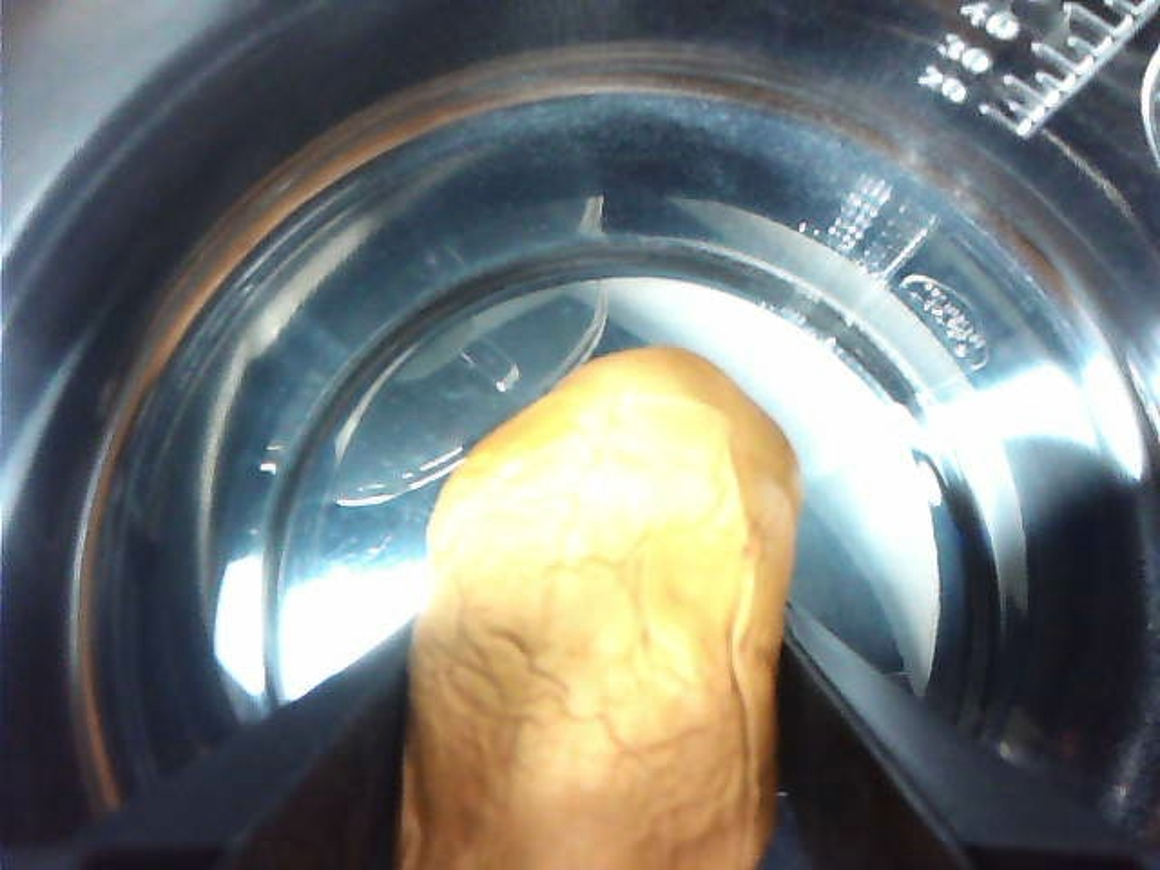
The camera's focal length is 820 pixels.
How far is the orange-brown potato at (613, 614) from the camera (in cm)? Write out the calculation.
Actual size ≈ 4.3 cm
Opposite edges: (424, 599), (783, 629)
Size in the image = √((783 - 424)² + (629 - 599)²) = 360 px
Depth = focal length · actual size / size in the image = 820 · 4.3 / 360 = 9.8 cm
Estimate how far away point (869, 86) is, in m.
0.127
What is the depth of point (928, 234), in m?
0.143
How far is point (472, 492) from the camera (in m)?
0.099
